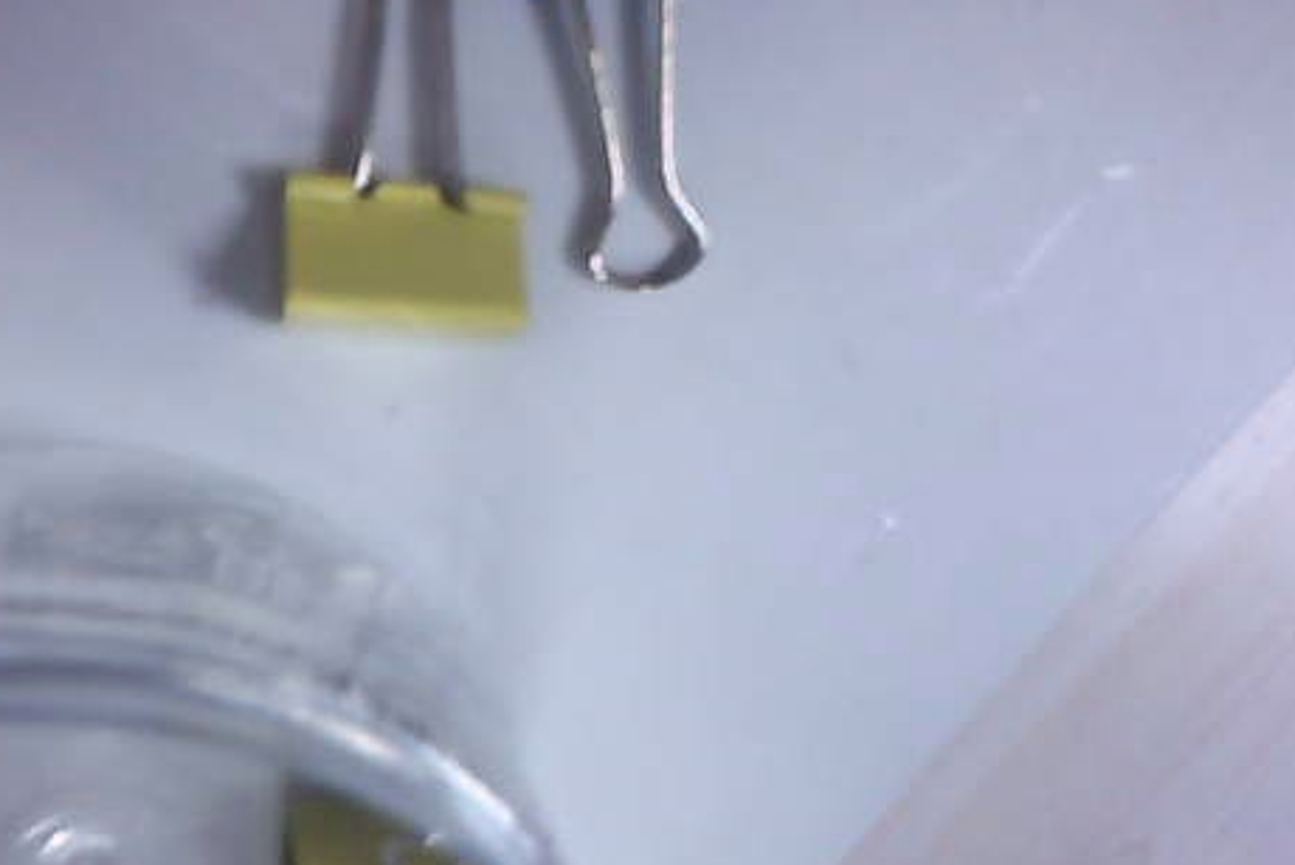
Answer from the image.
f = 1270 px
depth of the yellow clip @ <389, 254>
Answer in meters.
0.134 meters
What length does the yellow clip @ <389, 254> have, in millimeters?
24 millimeters
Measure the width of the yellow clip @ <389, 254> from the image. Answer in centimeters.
1.6 centimeters
